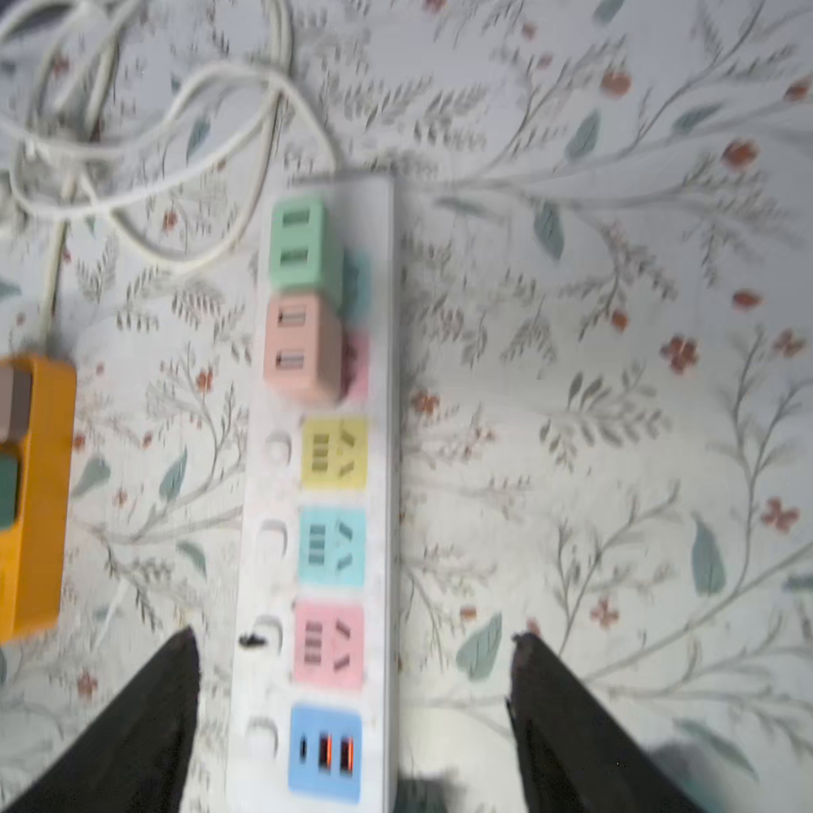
Prompt: As the gripper's camera sees it, which way, up or down, to aim at the pink adapter at pixel (301,344)?
Response: Up.

Prompt: Give me the depth of the green adapter at pixel (297,243). I need it in mm.
Response: Approximately 202 mm.

Prompt: State whether the pink adapter at pixel (301,344) appears left or right of the gripper.
Response: Left.

Prompt: fingertips to the pink adapter at pixel (301,344), forward component along the approach axis only (mm)?
Response: Approximately 120 mm.

Prompt: Is the green adapter at pixel (297,243) leftwards compared to the claw?
Response: Yes.

Prompt: Find how much the green adapter at pixel (297,243) is above or below the end effector axis, per the wrist camera. I need it in mm.
Response: Up: 53 mm.

